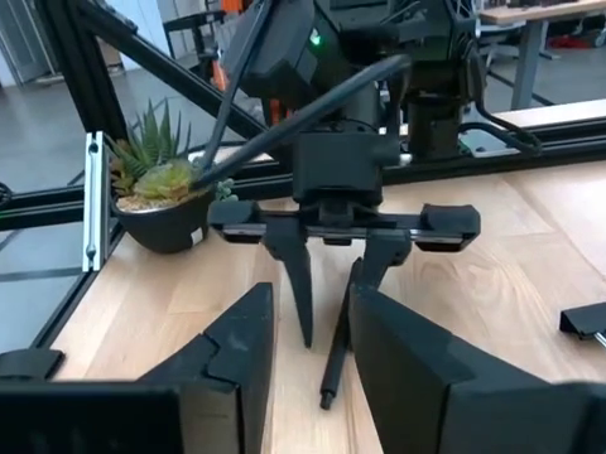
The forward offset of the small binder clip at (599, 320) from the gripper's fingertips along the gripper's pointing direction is 11 centimetres.
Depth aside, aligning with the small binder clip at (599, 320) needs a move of 19 centimetres to the right and 8 centimetres down.
